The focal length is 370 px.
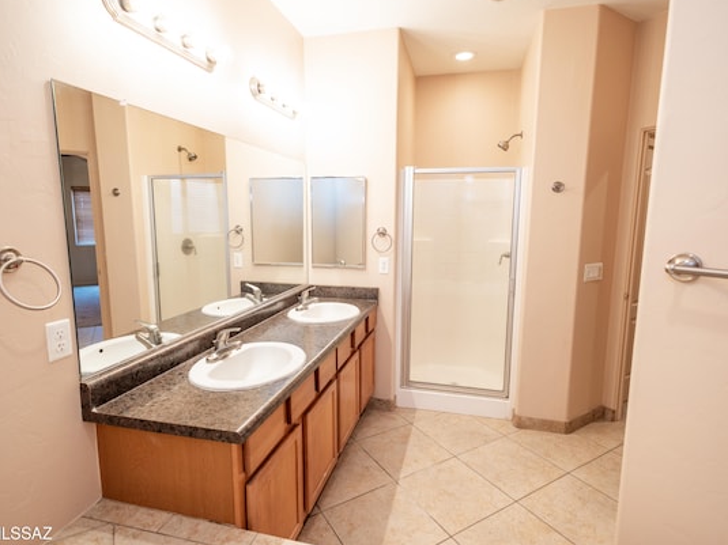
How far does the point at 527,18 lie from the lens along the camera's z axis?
7.84ft

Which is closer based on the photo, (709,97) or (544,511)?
(709,97)

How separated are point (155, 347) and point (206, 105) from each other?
1.16 meters

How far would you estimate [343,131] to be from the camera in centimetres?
274

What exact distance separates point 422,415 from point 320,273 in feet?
4.50

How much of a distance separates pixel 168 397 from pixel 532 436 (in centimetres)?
240

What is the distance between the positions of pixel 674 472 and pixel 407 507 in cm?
124

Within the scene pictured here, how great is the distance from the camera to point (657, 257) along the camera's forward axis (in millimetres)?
1170

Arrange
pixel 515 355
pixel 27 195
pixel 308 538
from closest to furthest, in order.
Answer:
pixel 27 195 < pixel 308 538 < pixel 515 355

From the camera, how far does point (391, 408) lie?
2973 millimetres

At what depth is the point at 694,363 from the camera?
1.13 metres

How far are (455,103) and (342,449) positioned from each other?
3059 mm

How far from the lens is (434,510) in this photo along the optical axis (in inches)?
76.1

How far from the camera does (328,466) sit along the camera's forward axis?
6.48ft

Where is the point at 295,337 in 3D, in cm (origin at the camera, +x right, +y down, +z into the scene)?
(-36, 34, 195)

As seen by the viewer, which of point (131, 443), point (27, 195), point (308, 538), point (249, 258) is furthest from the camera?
point (249, 258)

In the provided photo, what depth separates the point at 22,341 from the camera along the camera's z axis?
103 centimetres

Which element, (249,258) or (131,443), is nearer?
(131,443)

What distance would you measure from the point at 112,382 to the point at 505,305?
260cm

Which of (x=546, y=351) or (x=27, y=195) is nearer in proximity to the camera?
(x=27, y=195)

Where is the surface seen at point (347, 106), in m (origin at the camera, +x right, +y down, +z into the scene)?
(-0.12, -1.22, 2.71)

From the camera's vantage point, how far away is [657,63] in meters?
2.36

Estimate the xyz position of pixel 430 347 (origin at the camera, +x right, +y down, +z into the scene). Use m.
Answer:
(0.59, 0.65, 3.23)
